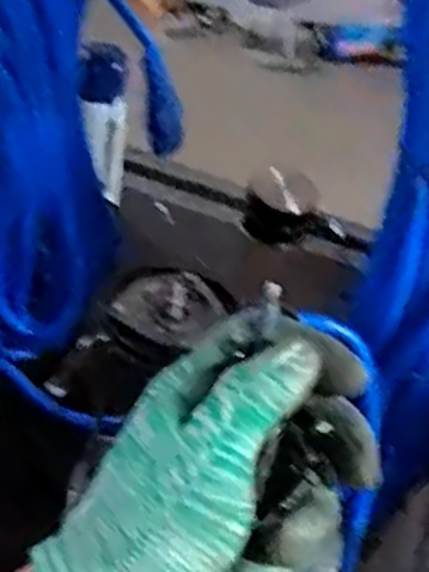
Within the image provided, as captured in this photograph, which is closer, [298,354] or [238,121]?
[298,354]

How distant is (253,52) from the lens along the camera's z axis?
116.6cm

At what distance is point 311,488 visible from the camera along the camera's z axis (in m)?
0.349

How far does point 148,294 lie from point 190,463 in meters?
0.479

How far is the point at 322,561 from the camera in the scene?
39.5 cm

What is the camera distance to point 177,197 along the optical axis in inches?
48.61

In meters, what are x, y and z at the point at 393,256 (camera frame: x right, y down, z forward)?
(0.079, -0.014, 0.411)

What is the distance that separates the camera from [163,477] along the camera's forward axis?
12.16 inches

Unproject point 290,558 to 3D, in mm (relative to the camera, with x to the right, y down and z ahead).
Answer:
(27, 99, 331)

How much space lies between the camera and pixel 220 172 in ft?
3.981

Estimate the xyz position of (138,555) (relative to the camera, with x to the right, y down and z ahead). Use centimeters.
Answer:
(-2.7, 9.4, 30.8)

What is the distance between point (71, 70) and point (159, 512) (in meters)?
0.261

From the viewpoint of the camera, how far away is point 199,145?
118.3 centimetres

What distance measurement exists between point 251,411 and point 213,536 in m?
0.045

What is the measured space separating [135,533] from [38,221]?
25.8 cm

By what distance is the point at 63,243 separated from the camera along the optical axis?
1.769 feet

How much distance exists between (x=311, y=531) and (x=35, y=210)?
266 millimetres

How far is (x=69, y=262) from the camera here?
21.72 inches

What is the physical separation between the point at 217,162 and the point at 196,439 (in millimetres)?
914
